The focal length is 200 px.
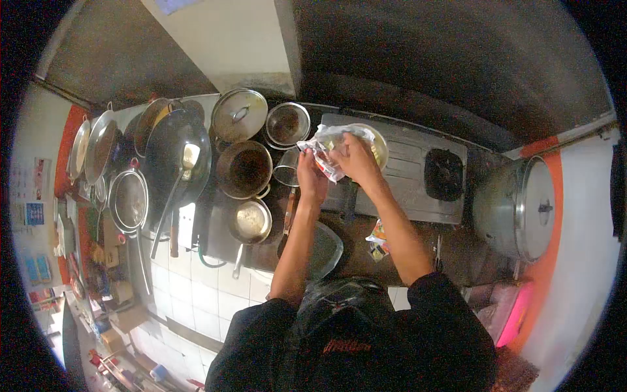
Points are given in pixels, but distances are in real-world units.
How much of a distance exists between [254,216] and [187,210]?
329 millimetres

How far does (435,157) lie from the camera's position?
2.477ft

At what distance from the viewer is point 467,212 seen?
0.782m

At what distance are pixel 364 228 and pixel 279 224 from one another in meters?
0.358

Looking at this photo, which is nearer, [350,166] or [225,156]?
[350,166]

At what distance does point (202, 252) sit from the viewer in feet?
2.733

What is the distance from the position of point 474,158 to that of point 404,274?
2.519 ft

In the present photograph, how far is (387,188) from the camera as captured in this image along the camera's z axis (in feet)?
1.344

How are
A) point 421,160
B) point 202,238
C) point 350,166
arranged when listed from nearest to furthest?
point 350,166, point 421,160, point 202,238

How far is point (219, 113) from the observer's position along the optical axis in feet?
2.520

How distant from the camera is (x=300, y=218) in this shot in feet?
1.479

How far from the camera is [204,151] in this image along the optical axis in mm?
714

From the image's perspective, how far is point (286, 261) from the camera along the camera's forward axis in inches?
16.75

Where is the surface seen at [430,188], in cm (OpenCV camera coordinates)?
(47.2, -1.0, 76.0)

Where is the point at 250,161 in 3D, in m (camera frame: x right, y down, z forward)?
(-0.288, -0.125, 0.811)

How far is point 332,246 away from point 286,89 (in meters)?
0.698

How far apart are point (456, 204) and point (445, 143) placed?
0.282m

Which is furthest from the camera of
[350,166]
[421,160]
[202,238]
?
[202,238]

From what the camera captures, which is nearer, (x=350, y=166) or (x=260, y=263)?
(x=350, y=166)

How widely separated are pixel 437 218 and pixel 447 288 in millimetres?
469

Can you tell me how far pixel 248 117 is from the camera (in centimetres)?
77.7

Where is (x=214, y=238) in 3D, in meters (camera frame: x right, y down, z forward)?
(-0.485, 0.223, 0.833)

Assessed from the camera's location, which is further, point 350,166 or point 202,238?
point 202,238
